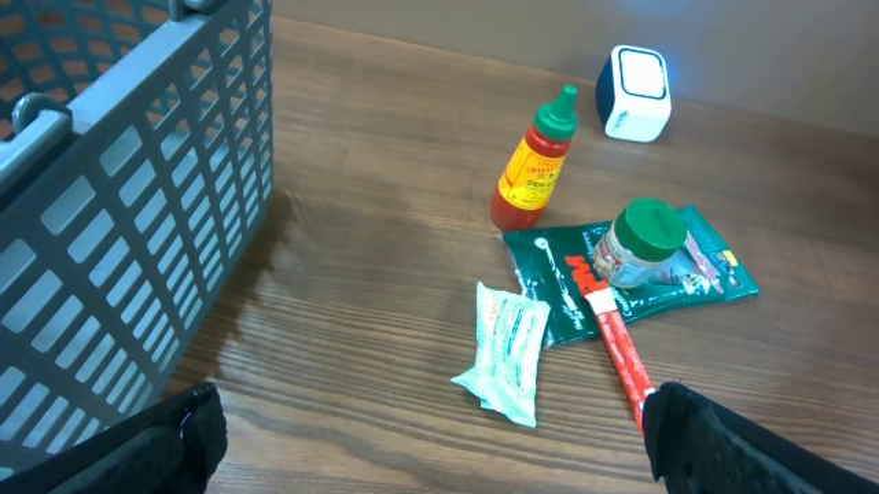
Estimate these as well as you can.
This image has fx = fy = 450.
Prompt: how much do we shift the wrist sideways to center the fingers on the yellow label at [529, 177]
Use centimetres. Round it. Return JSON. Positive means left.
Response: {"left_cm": -9}

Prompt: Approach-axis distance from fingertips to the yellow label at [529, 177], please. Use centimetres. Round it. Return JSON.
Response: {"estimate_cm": 38}

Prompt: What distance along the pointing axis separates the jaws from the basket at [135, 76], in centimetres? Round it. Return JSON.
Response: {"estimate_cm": 13}

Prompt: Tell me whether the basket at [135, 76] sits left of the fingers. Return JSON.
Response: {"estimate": true}

